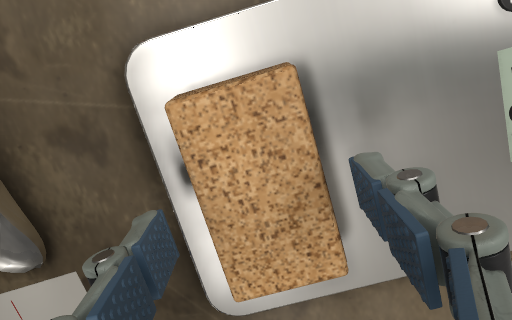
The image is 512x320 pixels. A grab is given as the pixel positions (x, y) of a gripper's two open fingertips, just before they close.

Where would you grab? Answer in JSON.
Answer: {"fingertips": [[186, 200], [340, 158]]}

